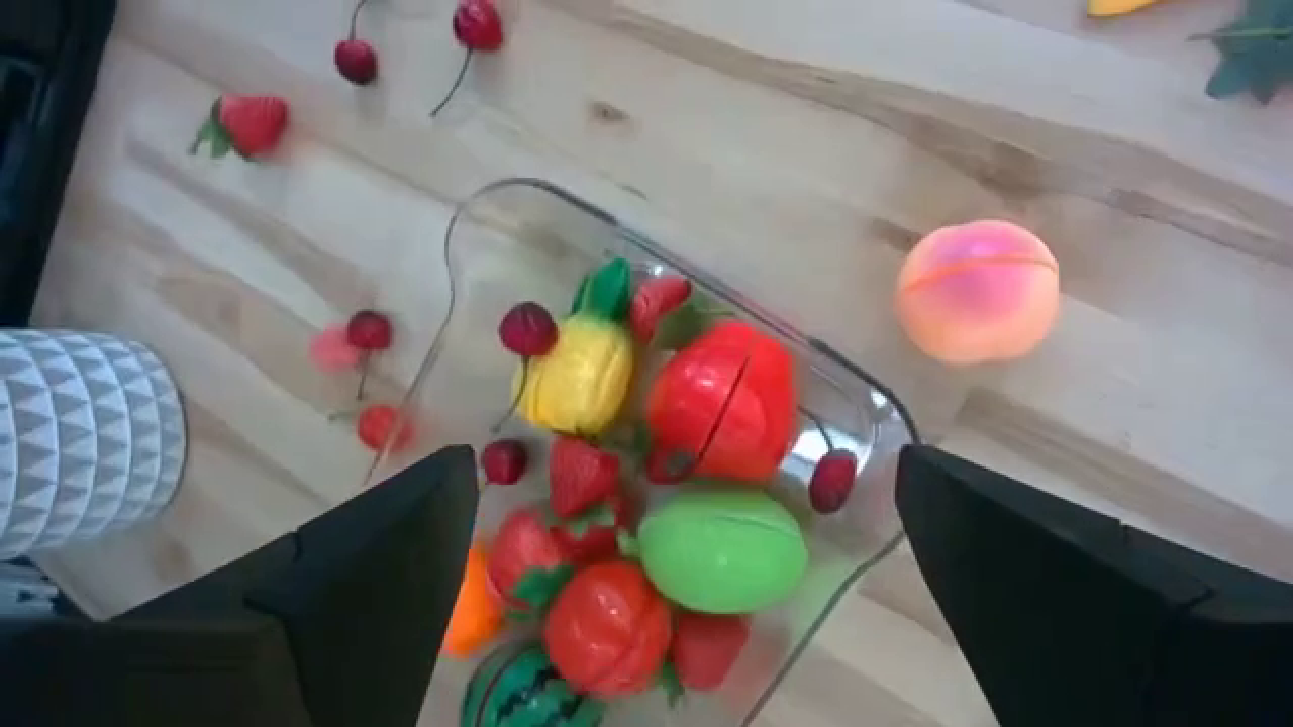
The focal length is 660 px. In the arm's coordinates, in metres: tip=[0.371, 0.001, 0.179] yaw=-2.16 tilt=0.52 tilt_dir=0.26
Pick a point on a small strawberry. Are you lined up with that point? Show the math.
Small strawberry: at (580, 465)
Spot straight below the gripper: (841, 398)
Error right in the picture ≈ -0.098 m
Error up in the picture ≈ -0.027 m
Picture right, in the arm's axes = (cos(yaw), sin(yaw)) = (cos(-2.16), sin(-2.16)) = (-0.556, -0.831)
Picture up, in the arm's axes = (-sin(yaw), cos(yaw)) = (0.831, -0.556)
Move = error right * picture right + error up * picture up = -0.098 * (-0.556, -0.831) + (-0.027) * (0.831, -0.556) = (0.032, 0.096) m
New position = tip + move = (0.371, 0.001) + (0.032, 0.096) = (0.403, 0.097) m
Distance to move = sqrt(0.032^2 + 0.096^2) = 0.101 m
Lined up (within 0.02 m)? 0.101 >= 0.02, so no
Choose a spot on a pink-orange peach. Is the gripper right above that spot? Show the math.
Pink-orange peach: at (976, 303)
Spot straight below the gripper: (841, 398)
Error right in the picture ≈ 0.049 m
Error up in the picture ≈ 0.036 m
Picture right, in the arm's axes = (cos(yaw), sin(yaw)) = (cos(-2.16), sin(-2.16)) = (-0.556, -0.831)
Picture up, in the arm's axes = (-sin(yaw), cos(yaw)) = (0.831, -0.556)
Move = error right * picture right + error up * picture up = 0.049 * (-0.556, -0.831) + 0.036 * (0.831, -0.556) = (0.003, -0.061) m
New position = tip + move = (0.371, 0.001) + (0.003, -0.061) = (0.374, -0.060) m
Distance to move = sqrt(0.003^2 + (-0.061)^2) = 0.061 m
Lined up (within 0.02 m)? 0.061 >= 0.02, so no
